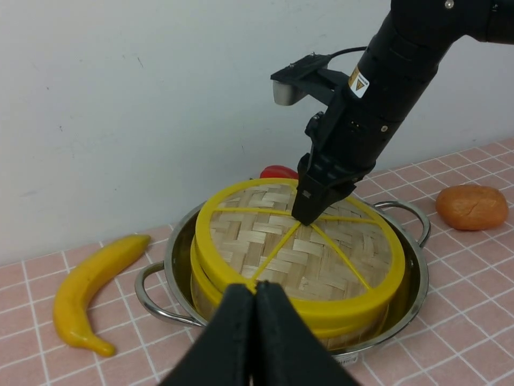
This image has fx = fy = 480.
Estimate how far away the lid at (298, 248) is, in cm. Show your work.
Real span ≈ 21.2 cm
Opposite edges: (200, 212), (398, 285)
Apparent span = √((398 - 200)² + (285 - 212)²) = 211 px
Depth = focal length · real span / apparent span = 480 · 21.2 / 211 = 48.2 cm
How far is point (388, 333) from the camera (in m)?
0.424
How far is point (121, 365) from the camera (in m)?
0.474
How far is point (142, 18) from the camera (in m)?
0.513
